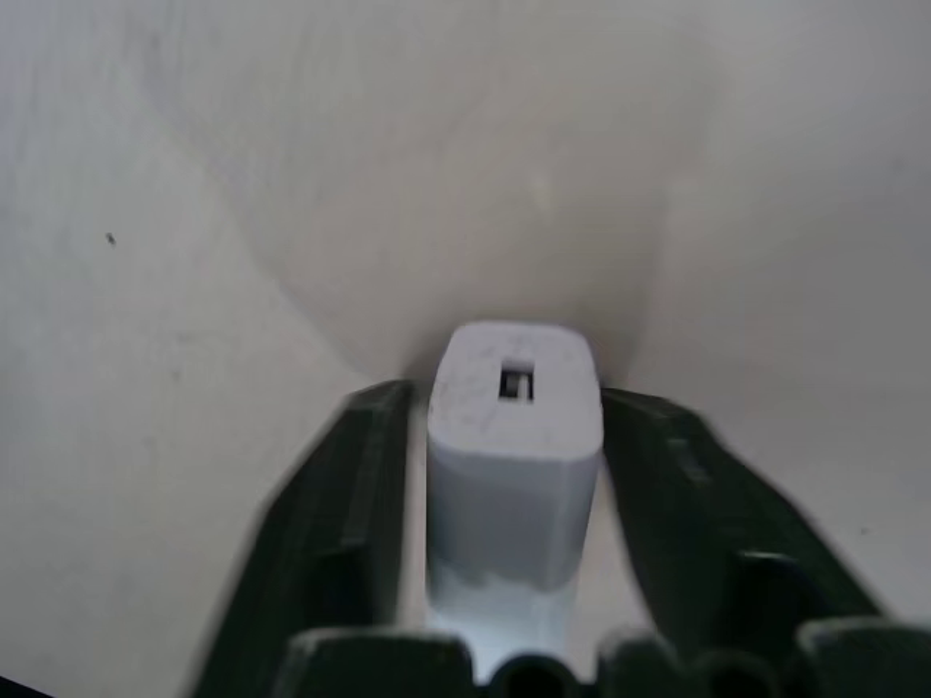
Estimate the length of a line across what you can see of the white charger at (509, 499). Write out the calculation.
Physical span ≈ 2.4 cm
Edge pixels: (426, 499), (592, 499)
Span in the image = 592 - 426 = 166 px
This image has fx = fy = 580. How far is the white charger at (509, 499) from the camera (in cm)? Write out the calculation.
Depth = focal length * physical span / span in the image = 580 * 2.4 / 166 = 8.4 cm
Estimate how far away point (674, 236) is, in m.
0.090
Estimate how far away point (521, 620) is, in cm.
8.9
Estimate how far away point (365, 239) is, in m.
0.095
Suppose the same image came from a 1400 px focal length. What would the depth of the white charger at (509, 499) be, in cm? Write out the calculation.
Depth = focal length * physical span / span in the image = 1400 * 2.4 / 166 = 20.2 cm
